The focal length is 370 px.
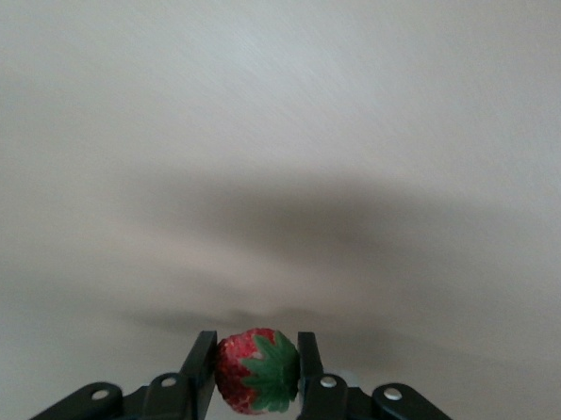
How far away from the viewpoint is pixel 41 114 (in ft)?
0.595

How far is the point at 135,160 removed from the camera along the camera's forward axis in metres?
0.183

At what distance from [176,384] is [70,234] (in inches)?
4.68

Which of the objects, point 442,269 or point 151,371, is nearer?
point 442,269

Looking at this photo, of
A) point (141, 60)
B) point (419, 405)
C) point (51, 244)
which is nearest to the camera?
point (419, 405)

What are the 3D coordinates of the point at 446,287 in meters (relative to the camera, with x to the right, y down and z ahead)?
(0.085, 0.040, 0.185)

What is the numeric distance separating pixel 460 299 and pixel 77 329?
209 mm

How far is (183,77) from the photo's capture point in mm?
174

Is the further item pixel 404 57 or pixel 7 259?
pixel 7 259

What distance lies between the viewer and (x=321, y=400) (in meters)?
0.105

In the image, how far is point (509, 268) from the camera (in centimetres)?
18.1

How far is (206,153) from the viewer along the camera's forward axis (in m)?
0.180

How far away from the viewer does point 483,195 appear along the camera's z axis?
0.575 feet

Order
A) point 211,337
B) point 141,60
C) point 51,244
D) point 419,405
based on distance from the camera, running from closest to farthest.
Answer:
point 419,405 < point 211,337 < point 141,60 < point 51,244

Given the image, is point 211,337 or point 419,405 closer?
point 419,405

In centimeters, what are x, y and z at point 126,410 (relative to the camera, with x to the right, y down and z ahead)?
(-4.7, 6.1, 10.9)

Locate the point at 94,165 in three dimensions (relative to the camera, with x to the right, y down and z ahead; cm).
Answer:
(-9.4, -2.3, 18.5)

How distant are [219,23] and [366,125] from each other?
0.083m

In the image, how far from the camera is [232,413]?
207 mm

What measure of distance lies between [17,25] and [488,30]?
21.8cm

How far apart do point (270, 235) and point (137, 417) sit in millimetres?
102

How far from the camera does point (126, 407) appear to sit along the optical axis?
0.359ft

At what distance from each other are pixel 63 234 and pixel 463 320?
0.215 meters
